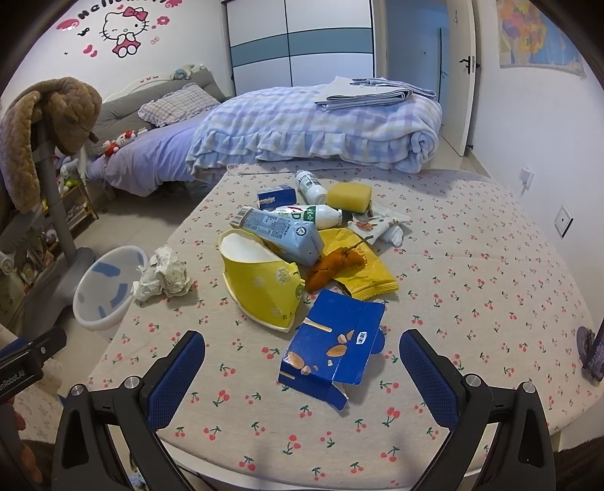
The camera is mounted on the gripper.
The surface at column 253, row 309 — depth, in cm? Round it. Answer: ~23 cm.
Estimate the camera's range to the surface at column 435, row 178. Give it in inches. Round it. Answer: ~18 in.
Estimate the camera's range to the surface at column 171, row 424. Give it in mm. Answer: ~153 mm.
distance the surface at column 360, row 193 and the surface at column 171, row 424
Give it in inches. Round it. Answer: ~15 in.
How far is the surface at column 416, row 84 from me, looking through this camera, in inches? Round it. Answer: ~97 in.
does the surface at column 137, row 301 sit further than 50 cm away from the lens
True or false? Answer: False.
